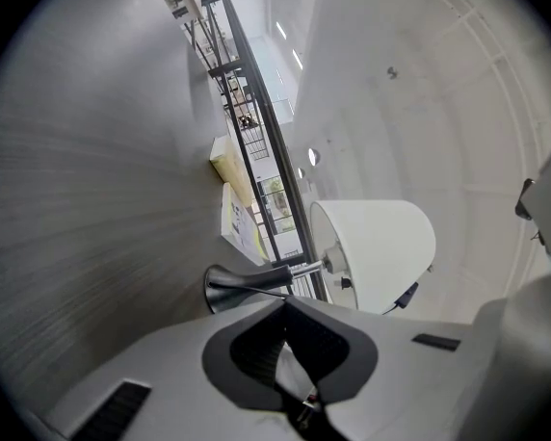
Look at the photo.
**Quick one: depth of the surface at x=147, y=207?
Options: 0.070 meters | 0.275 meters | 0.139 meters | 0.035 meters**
0.139 meters

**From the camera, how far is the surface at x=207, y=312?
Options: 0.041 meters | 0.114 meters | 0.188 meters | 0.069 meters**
0.188 meters

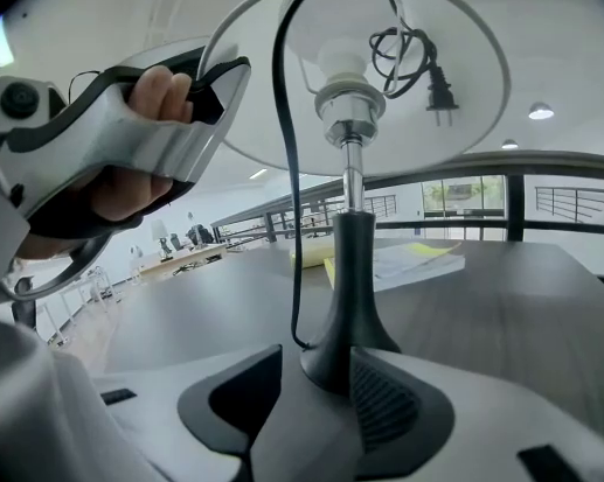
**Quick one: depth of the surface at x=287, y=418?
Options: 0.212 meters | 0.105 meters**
0.105 meters

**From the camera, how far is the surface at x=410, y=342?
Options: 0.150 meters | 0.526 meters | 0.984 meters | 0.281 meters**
0.150 meters

